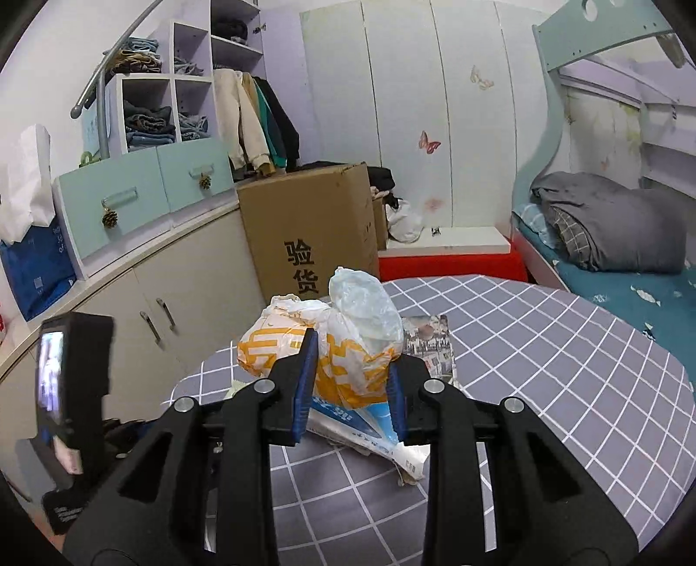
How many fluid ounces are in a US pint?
16 US fluid ounces
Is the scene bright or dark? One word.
Bright
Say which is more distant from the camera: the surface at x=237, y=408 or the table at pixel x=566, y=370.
table at pixel x=566, y=370
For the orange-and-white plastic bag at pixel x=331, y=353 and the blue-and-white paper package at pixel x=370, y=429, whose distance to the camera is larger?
blue-and-white paper package
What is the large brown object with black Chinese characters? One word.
Box
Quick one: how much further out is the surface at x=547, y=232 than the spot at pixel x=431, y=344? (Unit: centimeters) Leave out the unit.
82.8
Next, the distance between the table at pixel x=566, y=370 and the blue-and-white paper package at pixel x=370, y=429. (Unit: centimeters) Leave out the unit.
19.5
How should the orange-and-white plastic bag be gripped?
Grip it gently around its gathered plastic so it doesn't tear.
